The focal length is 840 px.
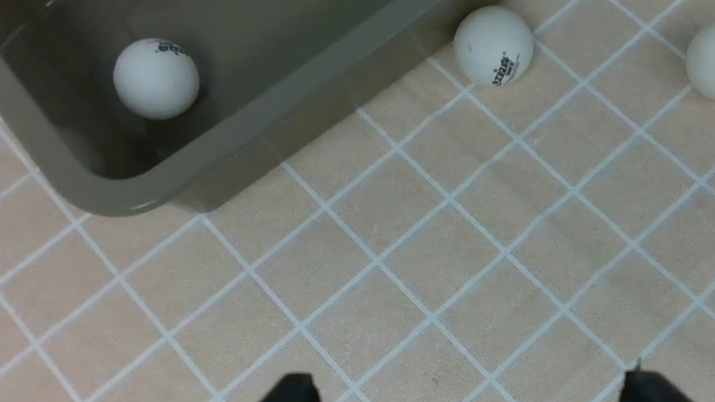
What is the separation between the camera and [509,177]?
415mm

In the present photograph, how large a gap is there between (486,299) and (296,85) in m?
0.134

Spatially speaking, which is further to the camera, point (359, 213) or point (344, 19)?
point (344, 19)

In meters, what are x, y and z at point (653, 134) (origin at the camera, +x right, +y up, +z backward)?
(0.149, 0.034, -0.413)

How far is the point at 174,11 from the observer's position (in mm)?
478

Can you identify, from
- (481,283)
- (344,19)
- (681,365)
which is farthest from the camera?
(344,19)

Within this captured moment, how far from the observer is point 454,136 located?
0.428 m

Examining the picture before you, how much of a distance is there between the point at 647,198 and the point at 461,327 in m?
0.112

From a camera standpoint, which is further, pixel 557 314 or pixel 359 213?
pixel 359 213

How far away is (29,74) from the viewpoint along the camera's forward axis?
38.8 centimetres

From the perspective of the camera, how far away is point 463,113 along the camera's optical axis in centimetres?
43.3

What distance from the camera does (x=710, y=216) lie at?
392mm

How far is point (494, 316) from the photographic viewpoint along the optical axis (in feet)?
1.269

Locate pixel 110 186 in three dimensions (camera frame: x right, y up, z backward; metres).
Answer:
(-0.095, 0.005, -0.338)

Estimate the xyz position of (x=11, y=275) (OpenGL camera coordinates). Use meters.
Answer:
(-0.167, -0.037, -0.430)

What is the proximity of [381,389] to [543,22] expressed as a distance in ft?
0.703

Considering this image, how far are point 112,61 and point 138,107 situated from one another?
56 millimetres

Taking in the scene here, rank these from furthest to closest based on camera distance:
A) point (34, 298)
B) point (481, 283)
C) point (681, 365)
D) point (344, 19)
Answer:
point (344, 19) > point (34, 298) > point (481, 283) > point (681, 365)

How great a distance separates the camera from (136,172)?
1.359 feet

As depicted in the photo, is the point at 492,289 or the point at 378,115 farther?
the point at 378,115

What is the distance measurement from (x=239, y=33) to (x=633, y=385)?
392 millimetres

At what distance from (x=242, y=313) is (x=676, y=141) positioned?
230 mm

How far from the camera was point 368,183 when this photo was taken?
0.424 m
